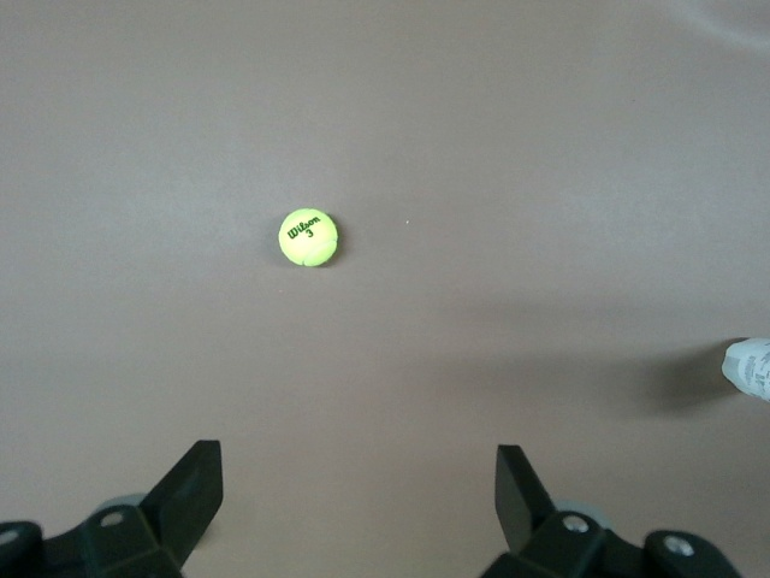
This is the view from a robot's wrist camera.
**Question:** Could you tell me the width of the ball? Reply in plain English.
**Answer:** From the image, the width of the ball is estimated at 0.067 m.

